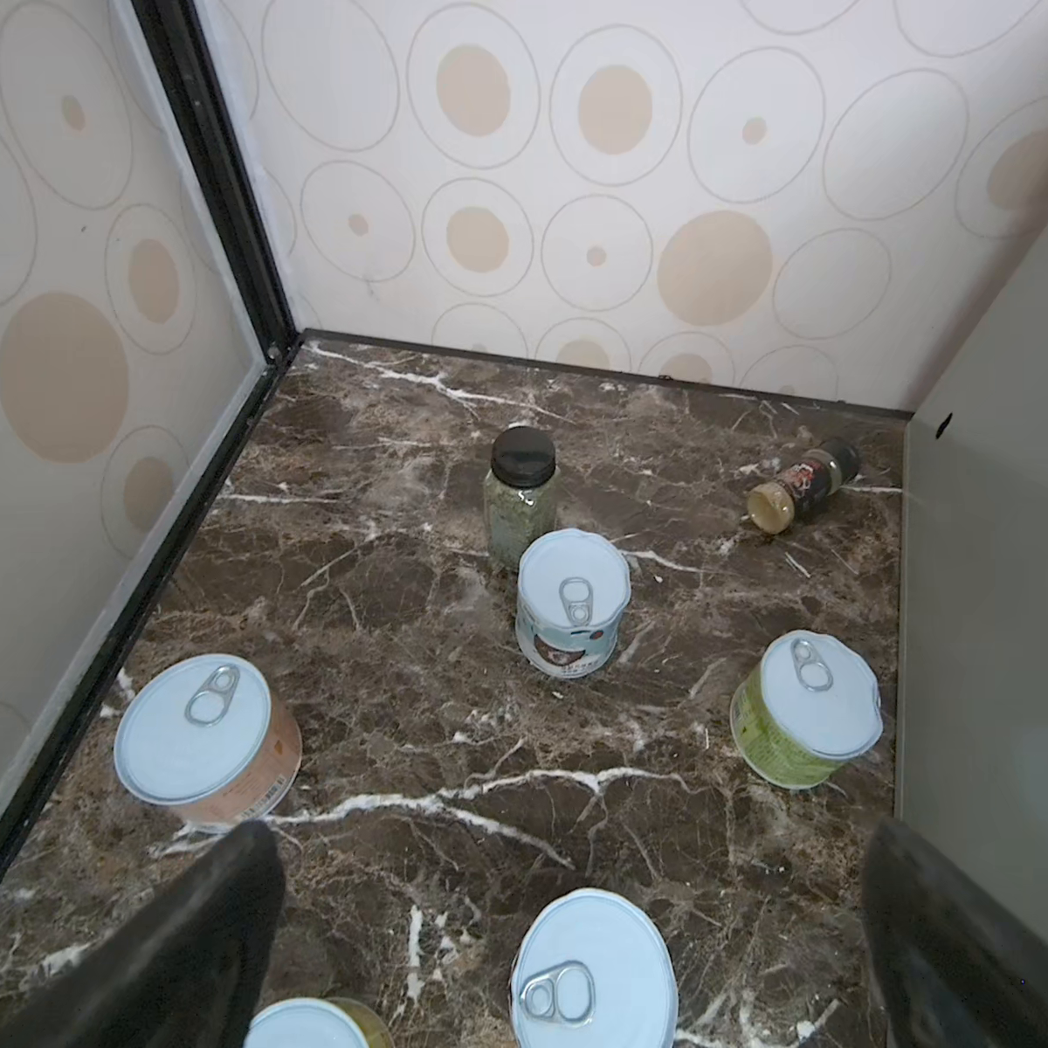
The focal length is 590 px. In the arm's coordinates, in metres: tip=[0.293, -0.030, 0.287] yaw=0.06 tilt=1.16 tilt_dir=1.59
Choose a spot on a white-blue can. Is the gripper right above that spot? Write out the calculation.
White-blue can: at (572, 603)
Spot straight below the gripper: (513, 982)
Gap right in the picture ≈ 0.028 m
Gap up in the picture ≈ 0.182 m
Picture right, in the arm's axes = (cos(yaw), sin(yaw)) = (cos(0.06), sin(0.06)) = (0.998, 0.060)
Picture up, in the arm's axes = (-sin(yaw), cos(yaw)) = (-0.060, 0.998)
Move = gap right × picture right + gap up × picture up = 0.028 × (0.998, 0.060) + 0.182 × (-0.060, 0.998) = (0.017, 0.183) m
Goal = tip + move = (0.293, -0.030) + (0.017, 0.183) = (0.310, 0.153) m
Length of the move = √(0.017² + 0.183²) = 0.184 m
Lined up (within 0.02 m)? 0.184 ≥ 0.02, so no
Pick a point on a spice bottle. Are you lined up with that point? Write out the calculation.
Spice bottle: at (803, 486)
Spot straight below the gripper: (513, 982)
Gap right in the picture ≈ 0.224 m
Gap up in the picture ≈ 0.309 m
Picture right, in the arm's axes = (cos(yaw), sin(yaw)) = (cos(0.06), sin(0.06)) = (0.998, 0.060)
Picture up, in the arm's axes = (-sin(yaw), cos(yaw)) = (-0.060, 0.998)
Move = gap right × picture right + gap up × picture up = 0.224 × (0.998, 0.060) + 0.309 × (-0.060, 0.998) = (0.205, 0.322) m
Goal = tip + move = (0.293, -0.030) + (0.205, 0.322) = (0.498, 0.292) m
Length of the move = √(0.205² + 0.322²) = 0.382 m
Lined up (within 0.02 m)? 0.382 ≥ 0.02, so no
